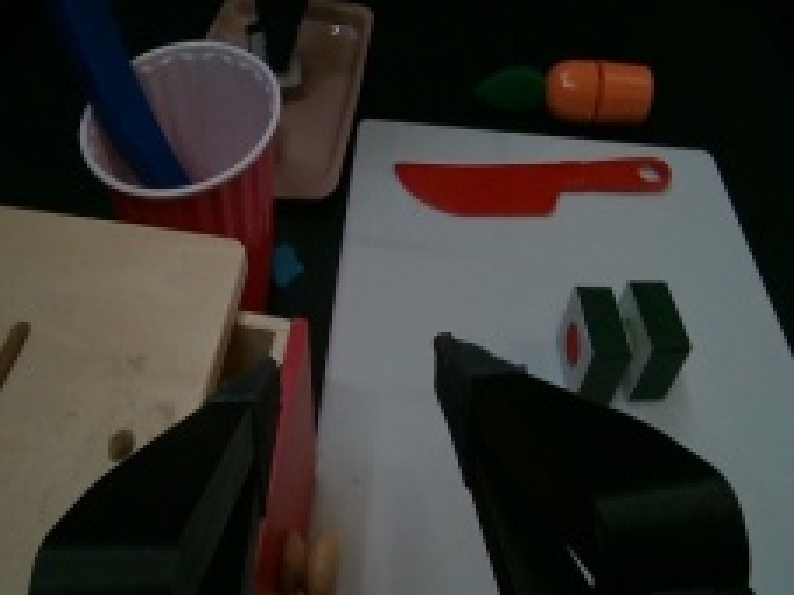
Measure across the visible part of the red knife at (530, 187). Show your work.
Actual size ≈ 17.7 cm
Edges: (411, 189), (666, 185)
Apparent size = √((666 − 411)² + (189 − 185)²) = 255 px
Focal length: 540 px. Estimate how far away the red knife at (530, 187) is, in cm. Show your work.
Depth = focal length × actual size ÷ apparent size = 540 × 17.7 ÷ 255 = 37.5 cm
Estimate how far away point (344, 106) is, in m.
0.437
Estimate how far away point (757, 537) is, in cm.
25.0
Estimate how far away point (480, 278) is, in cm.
33.6
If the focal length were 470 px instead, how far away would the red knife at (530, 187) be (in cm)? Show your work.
Depth = focal length × actual size ÷ apparent size = 470 × 17.7 ÷ 255 = 32.6 cm
